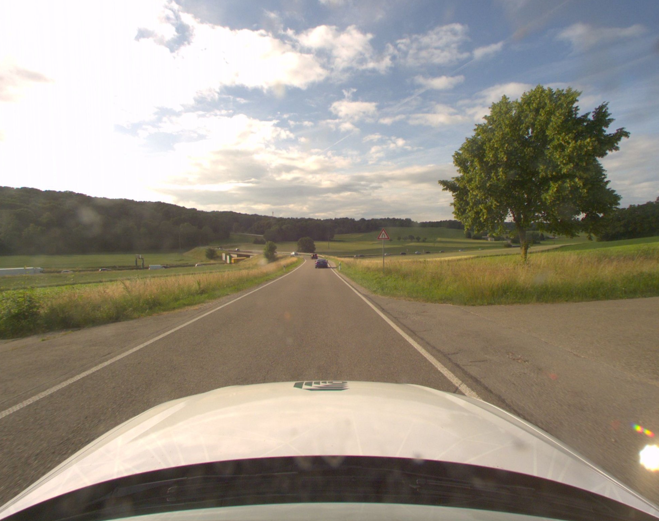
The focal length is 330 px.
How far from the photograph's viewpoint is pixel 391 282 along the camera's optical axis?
17.7m

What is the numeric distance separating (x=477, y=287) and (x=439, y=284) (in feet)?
6.12

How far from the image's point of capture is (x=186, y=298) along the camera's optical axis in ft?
42.1

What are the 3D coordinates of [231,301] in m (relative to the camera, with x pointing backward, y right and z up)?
(-12.09, -3.68, -1.52)

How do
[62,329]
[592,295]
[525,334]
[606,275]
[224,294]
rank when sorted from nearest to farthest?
[525,334]
[62,329]
[592,295]
[606,275]
[224,294]

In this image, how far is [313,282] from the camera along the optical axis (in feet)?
69.9

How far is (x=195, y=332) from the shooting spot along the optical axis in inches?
275

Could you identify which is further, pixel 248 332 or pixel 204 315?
pixel 204 315

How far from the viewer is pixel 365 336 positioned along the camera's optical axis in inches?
248

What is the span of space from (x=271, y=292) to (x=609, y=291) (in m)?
12.2

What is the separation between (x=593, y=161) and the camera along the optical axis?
639 inches

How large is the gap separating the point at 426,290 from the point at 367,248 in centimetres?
963

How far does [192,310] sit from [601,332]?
33.4 ft

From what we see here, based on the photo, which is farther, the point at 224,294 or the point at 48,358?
the point at 224,294

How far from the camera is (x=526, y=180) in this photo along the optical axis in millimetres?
18818

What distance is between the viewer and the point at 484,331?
22.5 feet

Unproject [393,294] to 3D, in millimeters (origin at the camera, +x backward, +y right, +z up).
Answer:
(-13421, 2534, -1368)

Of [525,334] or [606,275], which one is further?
[606,275]

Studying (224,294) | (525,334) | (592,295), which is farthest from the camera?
(224,294)

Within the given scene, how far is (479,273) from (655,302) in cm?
421

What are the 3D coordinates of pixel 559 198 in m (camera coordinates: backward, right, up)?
(-15.85, 10.73, 2.86)

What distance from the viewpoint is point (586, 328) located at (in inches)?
271

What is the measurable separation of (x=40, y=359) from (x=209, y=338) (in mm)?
2693
